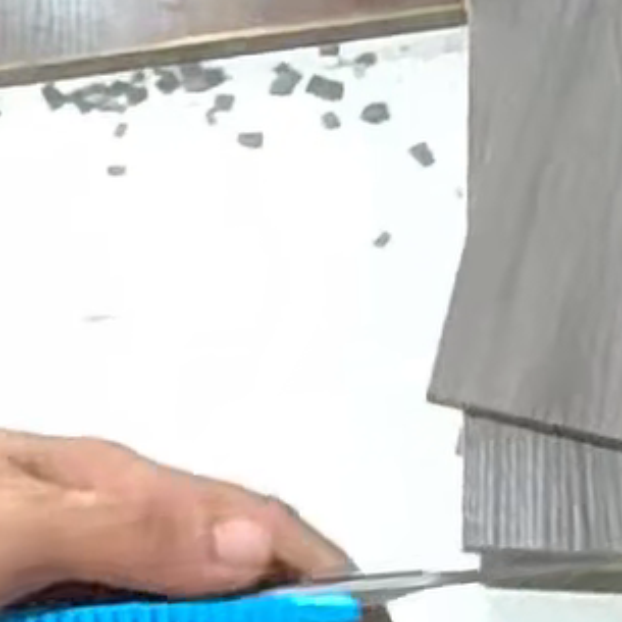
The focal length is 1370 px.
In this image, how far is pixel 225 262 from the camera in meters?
0.748

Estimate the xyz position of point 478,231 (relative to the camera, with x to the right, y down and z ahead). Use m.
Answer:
(0.084, -0.040, 0.685)

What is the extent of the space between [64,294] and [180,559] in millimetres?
434

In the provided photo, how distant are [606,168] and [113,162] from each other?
279 mm

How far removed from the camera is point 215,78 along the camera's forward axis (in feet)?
2.628

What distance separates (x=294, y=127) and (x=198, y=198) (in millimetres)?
71

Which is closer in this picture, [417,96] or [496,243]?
[496,243]

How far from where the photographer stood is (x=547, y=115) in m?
0.705

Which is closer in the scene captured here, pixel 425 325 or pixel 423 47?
pixel 425 325

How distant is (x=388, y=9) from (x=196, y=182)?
153 mm

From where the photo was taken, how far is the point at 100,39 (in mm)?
800

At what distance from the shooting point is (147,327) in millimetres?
733

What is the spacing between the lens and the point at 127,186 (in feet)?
2.543

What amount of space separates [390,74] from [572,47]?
0.389 feet

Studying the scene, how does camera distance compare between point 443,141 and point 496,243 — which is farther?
point 443,141

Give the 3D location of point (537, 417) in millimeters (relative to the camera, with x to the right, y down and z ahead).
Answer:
(106, 50, 634)

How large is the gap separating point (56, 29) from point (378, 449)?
31.6 cm

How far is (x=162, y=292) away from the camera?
2.428 ft

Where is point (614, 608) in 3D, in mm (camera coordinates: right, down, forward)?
(144, 142, 642)

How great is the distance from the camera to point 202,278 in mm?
743

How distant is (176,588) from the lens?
0.327 m
